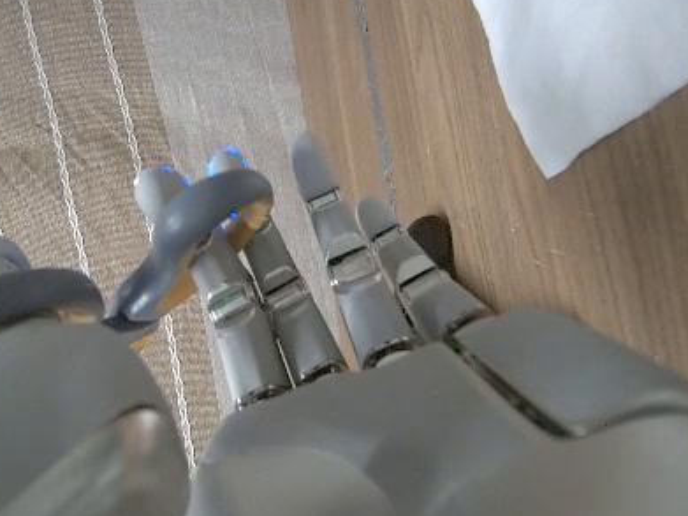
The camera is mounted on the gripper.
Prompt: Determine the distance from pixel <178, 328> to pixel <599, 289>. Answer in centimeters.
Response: 52.2 centimetres

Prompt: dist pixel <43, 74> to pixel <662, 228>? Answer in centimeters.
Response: 72.8 centimetres

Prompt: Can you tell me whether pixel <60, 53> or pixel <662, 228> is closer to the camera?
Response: Pixel <662, 228>

